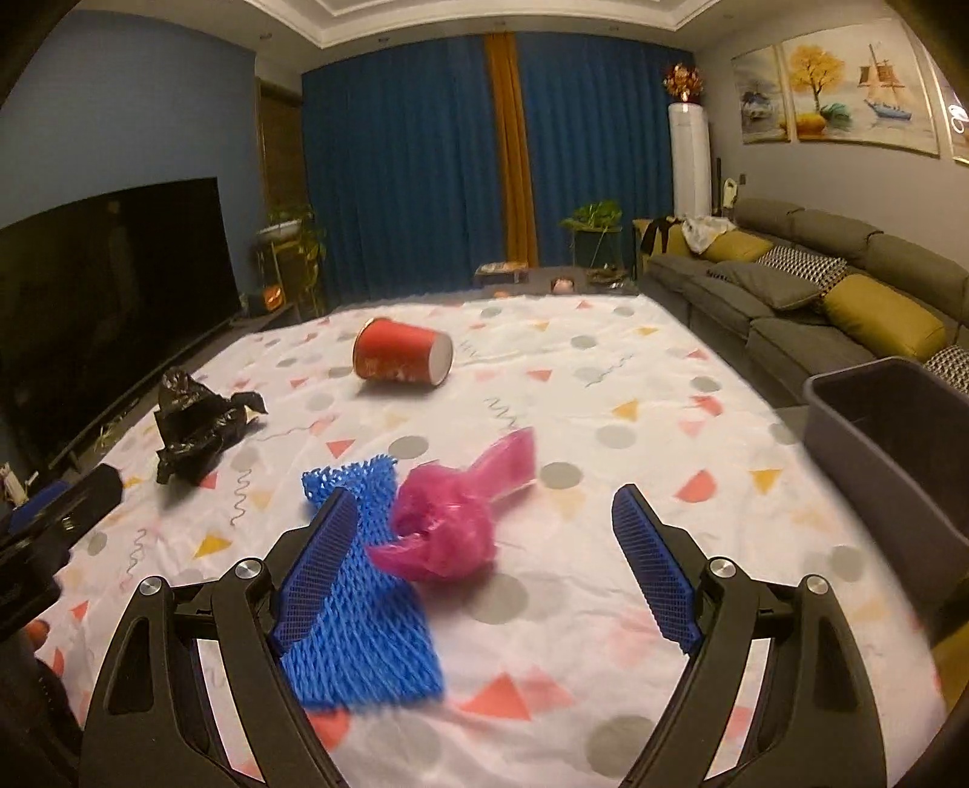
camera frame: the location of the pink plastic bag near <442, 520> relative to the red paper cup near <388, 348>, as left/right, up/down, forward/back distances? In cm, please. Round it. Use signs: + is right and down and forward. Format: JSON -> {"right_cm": 7, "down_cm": 10, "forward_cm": -18}
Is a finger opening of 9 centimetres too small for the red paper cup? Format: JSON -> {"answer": false}
